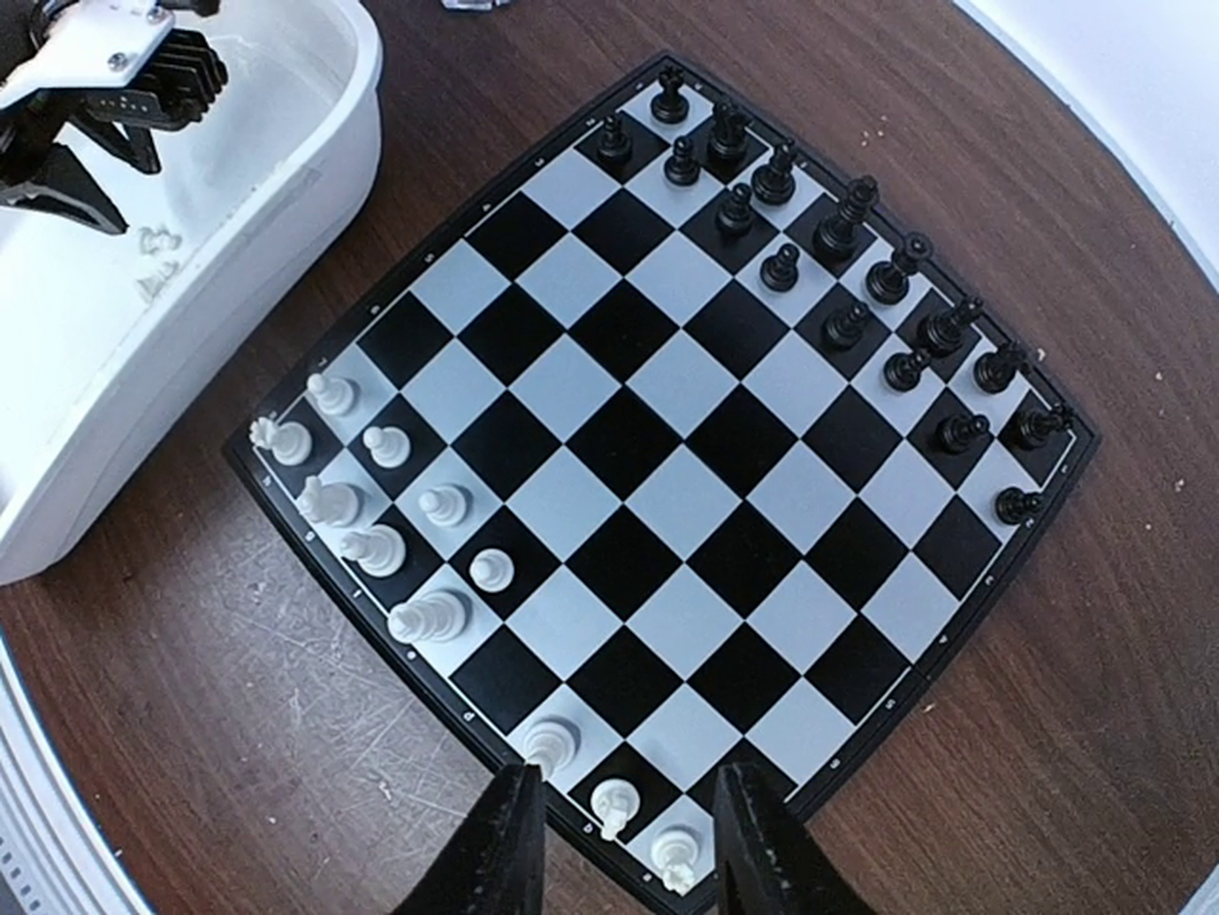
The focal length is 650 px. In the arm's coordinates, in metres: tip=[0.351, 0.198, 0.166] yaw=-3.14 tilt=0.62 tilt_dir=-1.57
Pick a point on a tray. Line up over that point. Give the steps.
Tray: at (172, 288)
Where the gripper would land: (629, 681)
Offset right in the picture ~ -0.163 m
Offset up in the picture ~ 0.134 m
Picture right, in the arm's axes = (cos(yaw), sin(yaw)) = (cos(-3.14), sin(-3.14)) = (-1.000, -0.002)
Picture up, in the arm's axes = (-sin(yaw), cos(yaw)) = (0.002, -1.000)
Move = offset right * picture right + offset up * picture up = -0.163 * (-1.000, -0.002) + 0.134 * (0.002, -1.000) = (0.163, -0.134) m
New position = tip + move = (0.351, 0.198) + (0.163, -0.134) = (0.514, 0.064) m
Length of the move = sqrt(0.163**2 + (-0.134)**2) = 0.211 m
Lined up before moving (within 0.02 m)? 0.211 >= 0.02, so no
